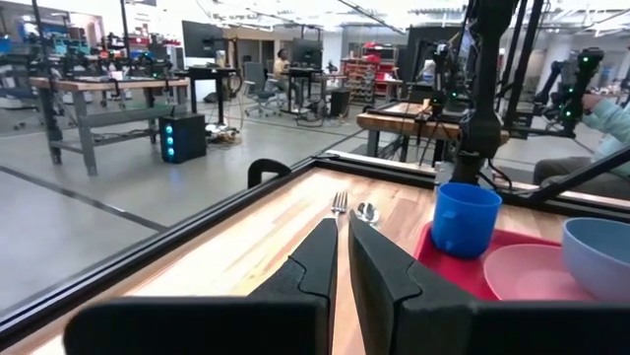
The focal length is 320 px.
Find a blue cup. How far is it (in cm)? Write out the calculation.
Location: (458, 237)
Opposite edges: (453, 255), (472, 185)
Span in the image = √((472 - 453)² + (255 - 185)²) = 73 px
Real span ≈ 11.1 cm
Depth = focal length × real span / span in the image = 320 × 11.1 / 73 = 48.7 cm
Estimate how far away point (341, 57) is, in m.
5.167
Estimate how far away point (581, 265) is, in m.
0.351
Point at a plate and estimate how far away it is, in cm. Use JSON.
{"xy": [526, 274], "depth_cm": 43.1}
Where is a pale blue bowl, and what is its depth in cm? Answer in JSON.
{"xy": [583, 256], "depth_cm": 34.8}
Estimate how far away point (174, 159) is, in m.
3.535
